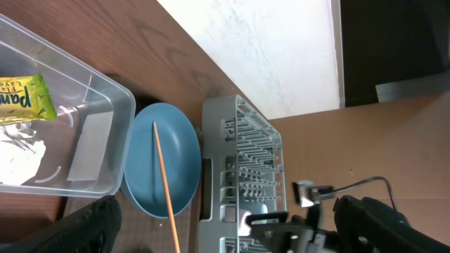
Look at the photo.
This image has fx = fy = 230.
(1) Camera-to-green-yellow wrapper range? (in mm) Just the number.
Solution: 229
(2) Figure out whether the green-yellow wrapper lies left or right of the hand.
Solution: left
